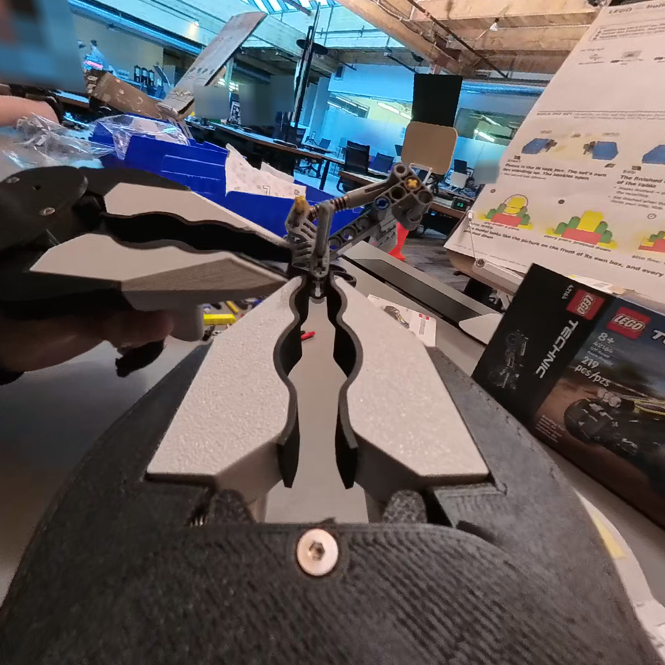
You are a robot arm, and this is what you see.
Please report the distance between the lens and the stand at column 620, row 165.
approximately 0.408 m
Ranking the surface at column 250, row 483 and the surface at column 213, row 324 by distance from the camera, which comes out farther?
the surface at column 213, row 324
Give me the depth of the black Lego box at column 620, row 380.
approximately 0.285 m
